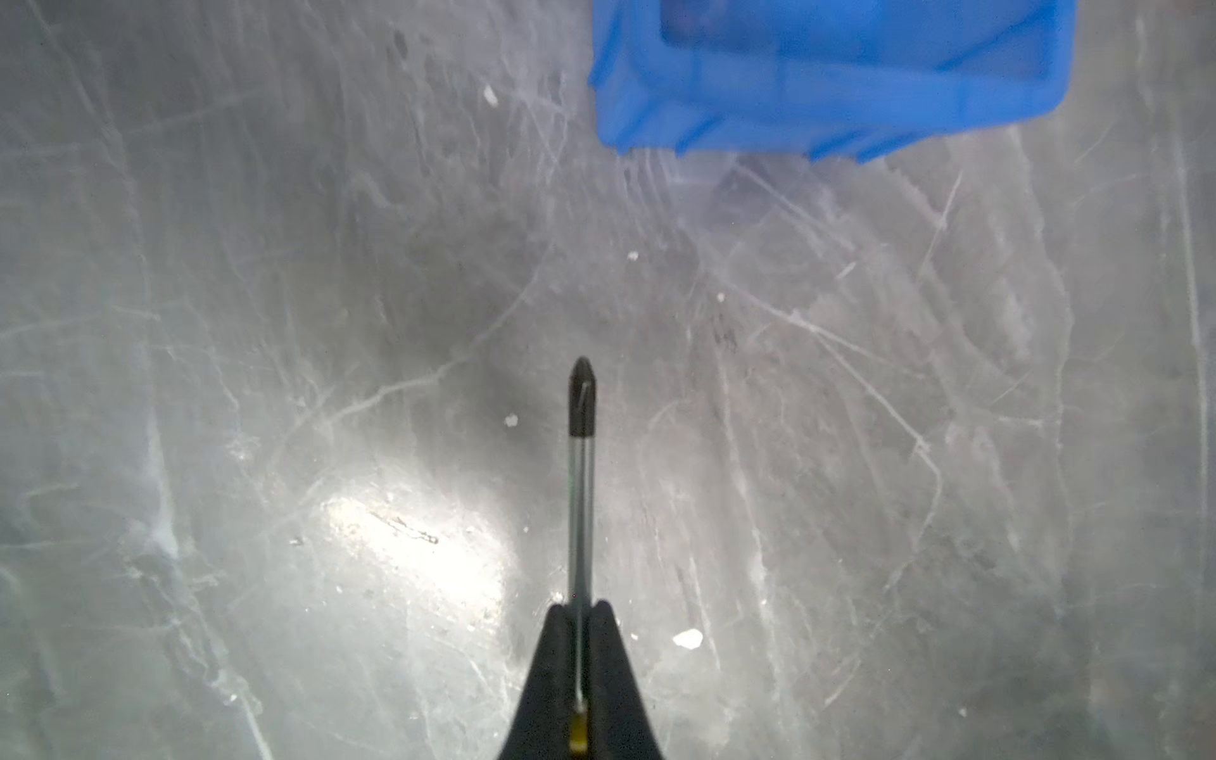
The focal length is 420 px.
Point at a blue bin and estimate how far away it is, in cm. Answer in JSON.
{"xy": [817, 77], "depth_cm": 10.8}
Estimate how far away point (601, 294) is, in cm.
15.7
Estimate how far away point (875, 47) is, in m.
0.17
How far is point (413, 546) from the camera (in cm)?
15.3
